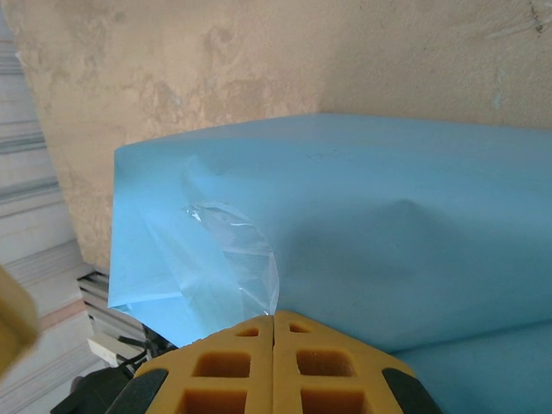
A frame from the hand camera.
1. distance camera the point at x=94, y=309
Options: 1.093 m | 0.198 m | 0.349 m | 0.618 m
0.618 m
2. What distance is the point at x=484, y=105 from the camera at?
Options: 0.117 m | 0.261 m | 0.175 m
0.175 m
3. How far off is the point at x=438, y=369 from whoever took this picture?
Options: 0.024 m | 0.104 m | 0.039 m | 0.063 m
0.063 m
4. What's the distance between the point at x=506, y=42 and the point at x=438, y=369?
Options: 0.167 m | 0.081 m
0.167 m
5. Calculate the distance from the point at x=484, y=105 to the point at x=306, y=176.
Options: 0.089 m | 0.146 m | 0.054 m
0.146 m
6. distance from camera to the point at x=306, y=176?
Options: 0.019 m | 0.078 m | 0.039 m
0.078 m
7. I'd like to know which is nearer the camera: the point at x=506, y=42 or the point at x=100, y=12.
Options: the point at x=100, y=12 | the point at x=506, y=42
the point at x=506, y=42
